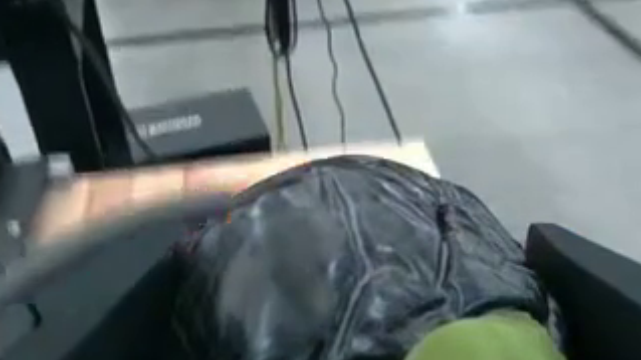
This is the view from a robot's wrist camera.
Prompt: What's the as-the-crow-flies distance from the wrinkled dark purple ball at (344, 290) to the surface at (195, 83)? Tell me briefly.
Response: Estimated: 8.0 ft.

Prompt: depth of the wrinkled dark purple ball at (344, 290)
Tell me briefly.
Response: Roughly 0.3 ft from the viewpoint.

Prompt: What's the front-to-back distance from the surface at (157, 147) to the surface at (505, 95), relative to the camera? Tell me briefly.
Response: 2.0 ft behind.

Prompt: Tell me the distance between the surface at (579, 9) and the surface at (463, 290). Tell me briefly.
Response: Close to 10.2 ft.

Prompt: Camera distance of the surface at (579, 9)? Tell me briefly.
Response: Estimated at 9.5 ft.

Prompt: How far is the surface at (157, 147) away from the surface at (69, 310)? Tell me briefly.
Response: Roughly 5.6 ft.

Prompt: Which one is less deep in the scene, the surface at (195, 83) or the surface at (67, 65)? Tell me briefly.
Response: The surface at (67, 65) is closer.

